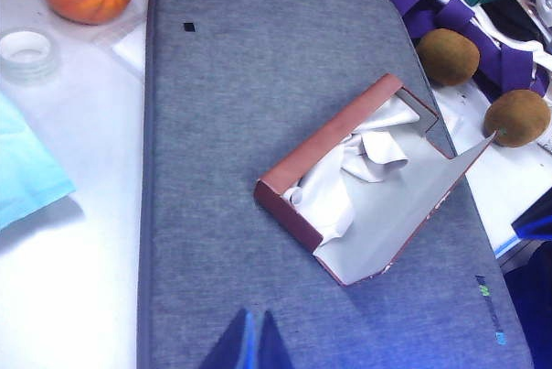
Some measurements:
Query: left or right of the jaws: the case at <361, 181>
a: right
b: left
Result: a
Query: remaining gripper advance to the case at <361, 181>?
a: 10.5 cm
b: 22.0 cm
c: 45.9 cm
d: 5.1 cm
Result: b
